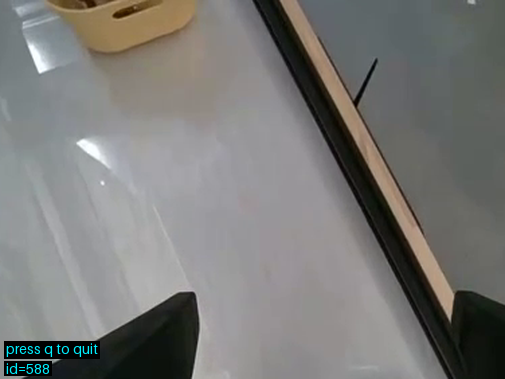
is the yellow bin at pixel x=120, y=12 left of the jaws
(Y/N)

Y.

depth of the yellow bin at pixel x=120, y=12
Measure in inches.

Maybe 15.5 in.

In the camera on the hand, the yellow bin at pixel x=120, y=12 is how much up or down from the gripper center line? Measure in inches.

Roughly 4.2 in up.

